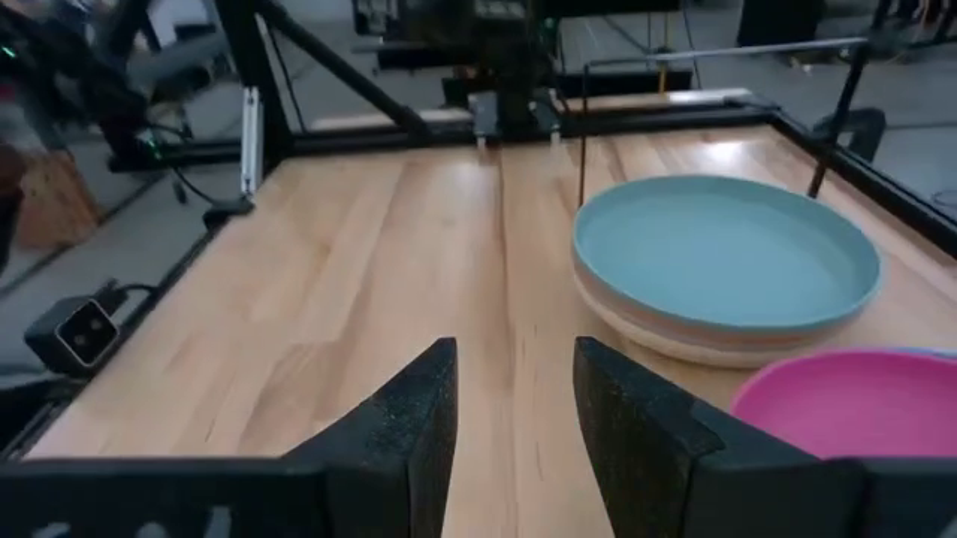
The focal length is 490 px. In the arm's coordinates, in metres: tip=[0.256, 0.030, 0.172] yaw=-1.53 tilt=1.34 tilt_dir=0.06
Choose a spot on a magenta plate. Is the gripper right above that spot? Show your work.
Magenta plate: pixel (845, 399)
Where the gripper would land: below the picture
Offset right in the picture: about 0.182 m
Offset up in the picture: about 0.099 m
Picture right, in the arm's axes = (cos(yaw), sin(yaw)) = (cos(-1.53), sin(-1.53)) = (0.041, -0.999)
Picture up, in the arm's axes = (-sin(yaw), cos(yaw)) = (0.999, 0.041)
Move = offset right * picture right + offset up * picture up = 0.182 * (0.041, -0.999) + 0.099 * (0.999, 0.041) = (0.106, -0.178) m
Target = tip + move = (0.256, 0.030) + (0.106, -0.178) = (0.362, -0.148) m
Length of the move = sqrt(0.106^2 + (-0.178)^2) = 0.207 m
Lined up (within 0.02 m)? 0.207 >= 0.02, so no
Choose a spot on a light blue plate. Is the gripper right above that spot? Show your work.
Light blue plate: pixel (728, 253)
Where the gripper would land: below the picture
Offset right in the picture: about 0.179 m
Offset up in the picture: about 0.242 m
Picture right, in the arm's axes = (cos(yaw), sin(yaw)) = (cos(-1.53), sin(-1.53)) = (0.041, -0.999)
Picture up, in the arm's axes = (-sin(yaw), cos(yaw)) = (0.999, 0.041)
Move = offset right * picture right + offset up * picture up = 0.179 * (0.041, -0.999) + 0.242 * (0.999, 0.041) = (0.249, -0.169) m
Target = tip + move = (0.256, 0.030) + (0.249, -0.169) = (0.505, -0.139) m
Length of the move = sqrt(0.249^2 + (-0.169)^2) = 0.301 m
Lined up (within 0.02 m)? 0.301 >= 0.02, so no
